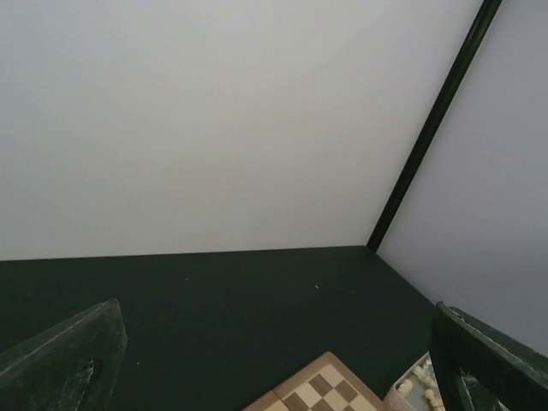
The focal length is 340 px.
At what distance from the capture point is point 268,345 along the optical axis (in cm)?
59.1

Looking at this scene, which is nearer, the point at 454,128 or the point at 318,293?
the point at 318,293

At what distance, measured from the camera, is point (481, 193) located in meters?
0.834

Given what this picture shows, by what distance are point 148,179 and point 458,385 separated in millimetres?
651

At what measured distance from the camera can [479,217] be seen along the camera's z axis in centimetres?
83.9

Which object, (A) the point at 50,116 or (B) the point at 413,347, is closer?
(A) the point at 50,116

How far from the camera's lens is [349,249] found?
1010mm

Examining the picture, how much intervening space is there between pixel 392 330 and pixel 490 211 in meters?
0.386

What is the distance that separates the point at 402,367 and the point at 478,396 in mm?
645

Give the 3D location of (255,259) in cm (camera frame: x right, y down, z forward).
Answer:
(-4.8, 12.5, 82.3)

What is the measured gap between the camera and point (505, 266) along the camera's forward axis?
2.574ft

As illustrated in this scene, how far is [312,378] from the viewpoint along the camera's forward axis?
522mm

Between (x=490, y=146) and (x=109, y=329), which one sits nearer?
(x=109, y=329)

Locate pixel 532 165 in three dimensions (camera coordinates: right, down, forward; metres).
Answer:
(0.578, -0.095, 0.745)

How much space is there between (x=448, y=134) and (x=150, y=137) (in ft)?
2.508

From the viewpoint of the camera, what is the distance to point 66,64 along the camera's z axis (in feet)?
1.661

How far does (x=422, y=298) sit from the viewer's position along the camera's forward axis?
0.880 meters

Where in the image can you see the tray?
(416,390)
